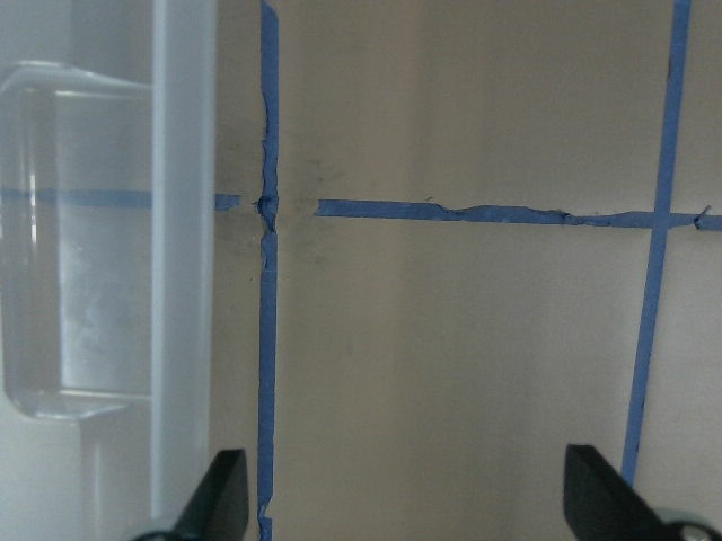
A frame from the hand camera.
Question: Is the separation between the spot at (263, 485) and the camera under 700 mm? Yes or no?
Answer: Yes

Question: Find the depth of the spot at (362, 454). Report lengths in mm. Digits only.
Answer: 338

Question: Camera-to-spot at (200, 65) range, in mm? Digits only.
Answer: 295

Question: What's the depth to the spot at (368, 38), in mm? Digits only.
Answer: 296

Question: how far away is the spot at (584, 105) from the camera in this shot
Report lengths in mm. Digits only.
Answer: 306

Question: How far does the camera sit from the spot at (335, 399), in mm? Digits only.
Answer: 331

